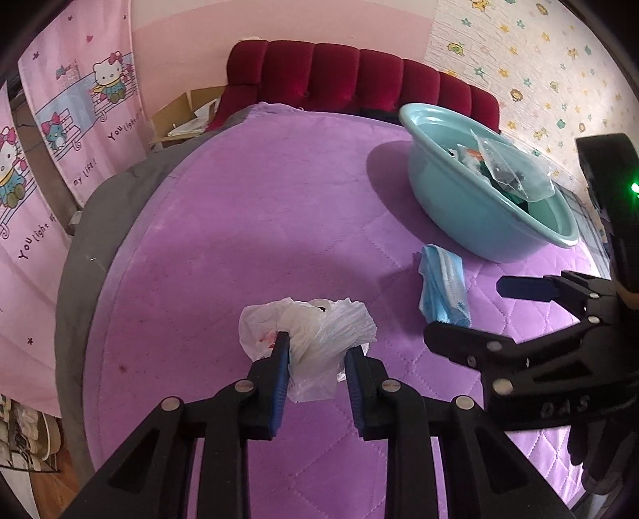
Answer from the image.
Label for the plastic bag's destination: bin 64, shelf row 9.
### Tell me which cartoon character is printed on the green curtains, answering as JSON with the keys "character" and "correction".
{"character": "Hello Kitty", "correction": "The curtains are pink, not green."}

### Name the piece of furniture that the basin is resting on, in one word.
Bed

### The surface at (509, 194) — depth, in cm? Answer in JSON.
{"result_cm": 22.6}

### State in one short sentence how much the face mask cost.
I can't tell the mask's price from a photo.

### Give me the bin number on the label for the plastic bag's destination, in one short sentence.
The label says bin 64.

